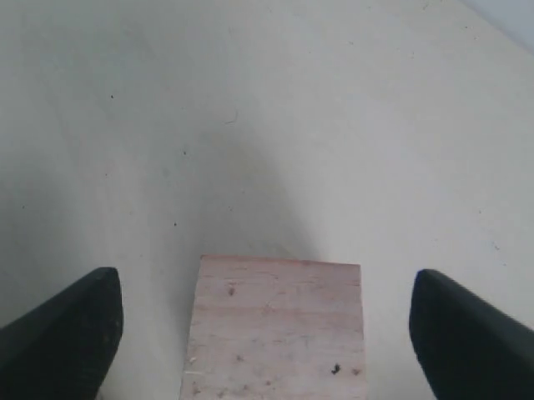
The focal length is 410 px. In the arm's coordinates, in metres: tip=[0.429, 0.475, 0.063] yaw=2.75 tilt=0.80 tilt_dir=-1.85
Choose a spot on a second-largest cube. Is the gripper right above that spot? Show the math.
Second-largest cube: pixel (275, 326)
Where the gripper would land: (270, 306)
Error right in the picture ~ 0.001 m
Error up in the picture ~ -0.006 m
Picture right, in the arm's axes = (cos(yaw), sin(yaw)) = (cos(2.75), sin(2.75)) = (-0.924, 0.382)
Picture up, in the arm's axes = (-sin(yaw), cos(yaw)) = (-0.382, -0.924)
Move = error right * picture right + error up * picture up = 0.001 * (-0.924, 0.382) + (-0.006) * (-0.382, -0.924) = (0.001, 0.006) m
Target = tip + move = (0.429, 0.475) + (0.001, 0.006) = (0.430, 0.481) m
Length of the move = sqrt(0.001**2 + 0.006**2) = 0.006 m
Lined up (within 0.02 m)? 0.006 < 0.02, so yes
